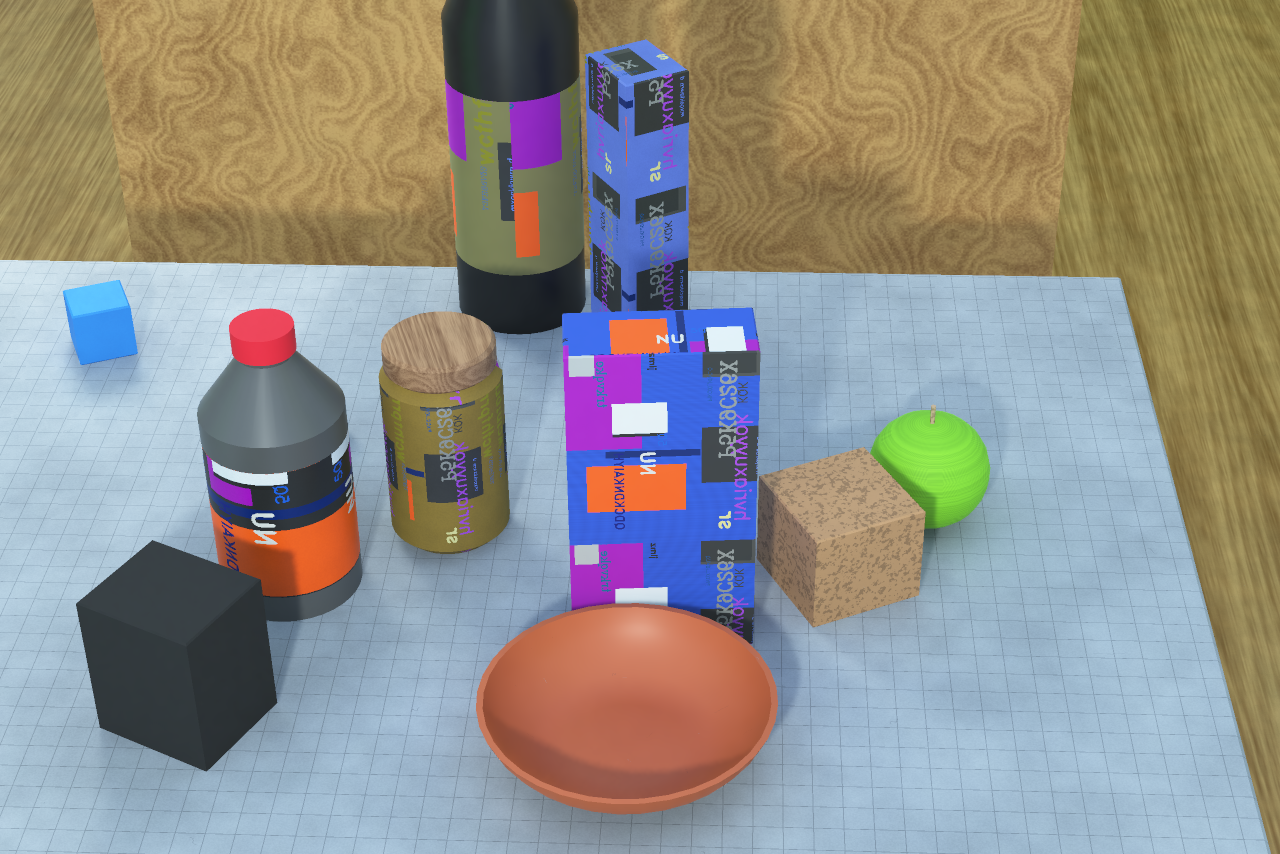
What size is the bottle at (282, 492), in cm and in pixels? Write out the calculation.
Real size ≈ 15.6 cm
Edges: (257, 309), (300, 619)
Apparent size = √((300 - 257)² + (619 - 309)²) = 313 px
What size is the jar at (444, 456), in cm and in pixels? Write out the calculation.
Real size ≈ 12.2 cm
Edges: (437, 311), (450, 553)
Apparent size = √((450 - 437)² + (553 - 311)²) = 242 px
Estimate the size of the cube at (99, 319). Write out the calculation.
Real size ≈ 4.3 cm
Edges: (93, 285), (108, 359)
Apparent size = √((108 - 93)² + (359 - 285)²) = 76 px
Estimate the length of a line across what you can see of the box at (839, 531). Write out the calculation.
Real size ≈ 7.9 cm
Edges: (820, 459), (862, 612)
Apparent size = √((862 - 820)² + (612 - 459)²) = 159 px
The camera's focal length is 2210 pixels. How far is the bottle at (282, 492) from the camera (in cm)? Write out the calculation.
Distance from the camera = focal length · real size / apparent size = 2210 · 15.6 / 313 = 110.1 cm
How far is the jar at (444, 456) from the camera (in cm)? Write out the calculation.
Distance from the camera = focal length · real size / apparent size = 2210 · 12.2 / 242 = 111.4 cm
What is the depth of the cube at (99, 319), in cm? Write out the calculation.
Distance from the camera = focal length · real size / apparent size = 2210 · 4.3 / 76 = 125.0 cm
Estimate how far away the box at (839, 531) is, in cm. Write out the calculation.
Distance from the camera = focal length · real size / apparent size = 2210 · 7.9 / 159 = 109.8 cm
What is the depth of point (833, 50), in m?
1.619
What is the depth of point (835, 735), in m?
1.010
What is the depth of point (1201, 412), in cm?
242.9
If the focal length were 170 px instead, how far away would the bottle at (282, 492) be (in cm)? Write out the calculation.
Distance from the camera = focal length · real size / apparent size = 170 · 15.6 / 313 = 8.5 cm
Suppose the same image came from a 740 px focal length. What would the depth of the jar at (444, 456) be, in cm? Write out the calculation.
Distance from the camera = focal length · real size / apparent size = 740 · 12.2 / 242 = 37.3 cm
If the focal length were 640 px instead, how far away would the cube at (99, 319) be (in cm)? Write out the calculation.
Distance from the camera = focal length · real size / apparent size = 640 · 4.3 / 76 = 36.2 cm
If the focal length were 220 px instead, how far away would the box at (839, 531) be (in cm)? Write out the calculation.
Distance from the camera = focal length · real size / apparent size = 220 · 7.9 / 159 = 10.9 cm
